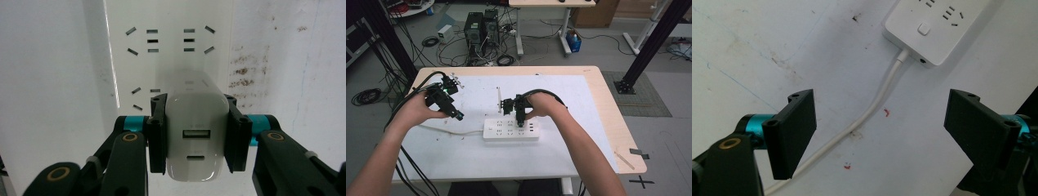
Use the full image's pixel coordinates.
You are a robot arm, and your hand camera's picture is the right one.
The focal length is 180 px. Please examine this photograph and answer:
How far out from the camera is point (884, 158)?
25.2 centimetres

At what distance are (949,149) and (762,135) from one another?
0.807 ft

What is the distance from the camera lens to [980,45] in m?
0.241

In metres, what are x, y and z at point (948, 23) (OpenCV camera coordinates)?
(0.101, -0.090, 0.212)

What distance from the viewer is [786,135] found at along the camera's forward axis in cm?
7.3

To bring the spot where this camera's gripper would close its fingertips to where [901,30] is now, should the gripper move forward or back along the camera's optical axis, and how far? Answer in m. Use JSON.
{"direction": "forward", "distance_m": 0.099}

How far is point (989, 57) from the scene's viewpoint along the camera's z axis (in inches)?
9.52

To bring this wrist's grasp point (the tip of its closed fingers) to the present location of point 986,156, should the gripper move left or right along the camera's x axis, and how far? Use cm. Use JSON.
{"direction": "right", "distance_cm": 4.3}

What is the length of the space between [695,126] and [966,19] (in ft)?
1.284

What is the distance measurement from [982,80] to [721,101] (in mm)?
368

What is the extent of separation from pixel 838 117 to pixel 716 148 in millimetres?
190

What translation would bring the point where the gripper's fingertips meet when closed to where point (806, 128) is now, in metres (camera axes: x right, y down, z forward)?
(-0.041, 0.009, -0.018)

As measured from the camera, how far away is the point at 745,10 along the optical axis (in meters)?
0.243

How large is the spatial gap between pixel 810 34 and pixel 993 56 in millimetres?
253

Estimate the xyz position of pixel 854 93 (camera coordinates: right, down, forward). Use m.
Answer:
(-0.016, -0.006, 0.247)

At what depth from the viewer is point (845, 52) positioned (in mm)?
244

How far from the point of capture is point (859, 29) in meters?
0.242

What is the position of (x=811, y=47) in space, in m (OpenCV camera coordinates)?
(-0.074, -0.070, 0.245)

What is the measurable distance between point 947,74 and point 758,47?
26.5 cm

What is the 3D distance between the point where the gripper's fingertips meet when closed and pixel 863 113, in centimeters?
13.6

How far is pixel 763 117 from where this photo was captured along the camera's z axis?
0.080 metres

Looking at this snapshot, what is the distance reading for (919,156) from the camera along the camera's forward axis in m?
0.251
